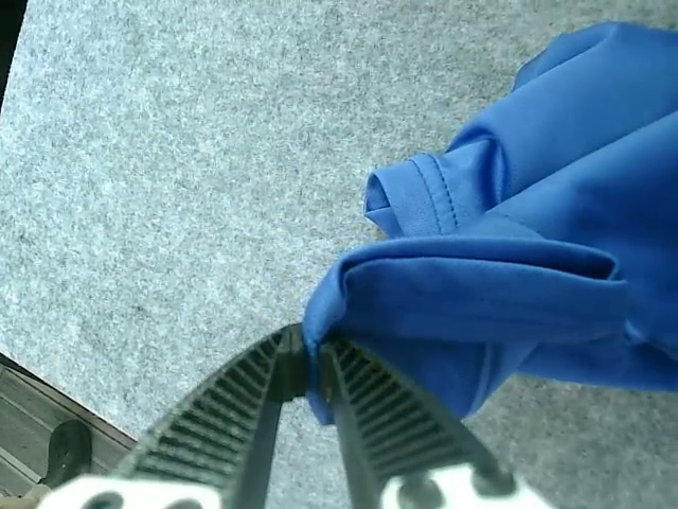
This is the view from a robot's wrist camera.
How much distance separates the camera from the spot at pixel <23, 437>? Tell me briefly.
Answer: Maybe 1290 millimeters.
Is the spot at pixel <336, 315> nearer to the camera than the spot at pixel <199, 405>, or the other way round? Tell me briefly.
Answer: That would be the spot at pixel <199, 405>.
How far is the spot at pixel <174, 261> from where the picture was taken? Tell me briefly.
Answer: I'd estimate 288 millimeters.
